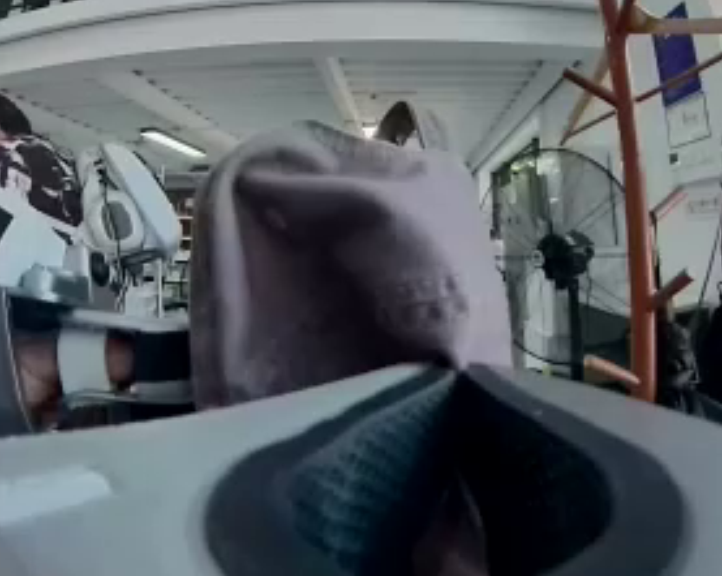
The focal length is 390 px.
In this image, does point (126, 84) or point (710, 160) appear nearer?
point (710, 160)

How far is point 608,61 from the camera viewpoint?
40.2 centimetres

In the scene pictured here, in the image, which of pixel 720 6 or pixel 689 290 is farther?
pixel 689 290

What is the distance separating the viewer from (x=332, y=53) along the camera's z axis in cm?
222.7

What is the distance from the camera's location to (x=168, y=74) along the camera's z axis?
3.177 m

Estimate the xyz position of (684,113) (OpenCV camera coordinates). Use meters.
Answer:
(1.376, -0.691, 1.204)

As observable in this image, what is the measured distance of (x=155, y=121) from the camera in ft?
13.269

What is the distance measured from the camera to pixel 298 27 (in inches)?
82.05

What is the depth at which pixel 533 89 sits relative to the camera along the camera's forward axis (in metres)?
2.992

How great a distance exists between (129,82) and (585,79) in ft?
12.458

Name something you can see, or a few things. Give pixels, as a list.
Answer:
- cloth (423,572)

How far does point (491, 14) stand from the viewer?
189.3cm

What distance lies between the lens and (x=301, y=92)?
137.92 inches

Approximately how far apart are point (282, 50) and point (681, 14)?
89.26 inches

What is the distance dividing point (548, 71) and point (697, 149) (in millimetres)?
1866

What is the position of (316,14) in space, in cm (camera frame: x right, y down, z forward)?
(-35.1, -161.5, 205.3)

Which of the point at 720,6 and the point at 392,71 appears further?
the point at 392,71

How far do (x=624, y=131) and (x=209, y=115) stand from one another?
182.39 inches
